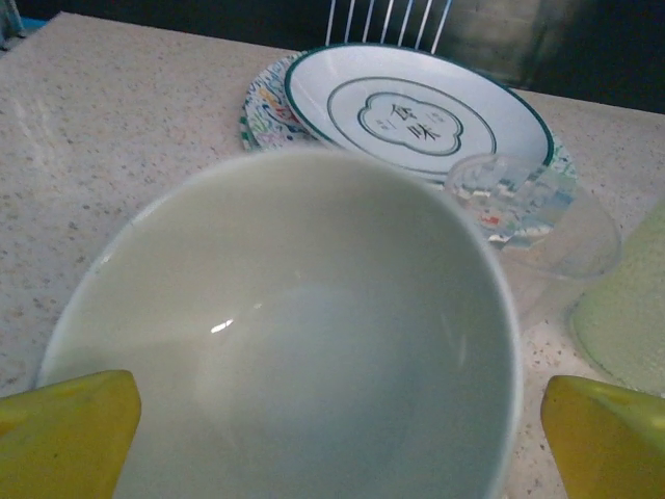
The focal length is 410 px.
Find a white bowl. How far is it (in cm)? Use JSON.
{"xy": [306, 312], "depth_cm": 13.1}
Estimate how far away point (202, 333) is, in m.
0.124
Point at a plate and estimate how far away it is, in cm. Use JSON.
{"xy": [405, 106], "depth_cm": 32.8}
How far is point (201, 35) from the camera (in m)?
0.409
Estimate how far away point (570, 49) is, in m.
0.422
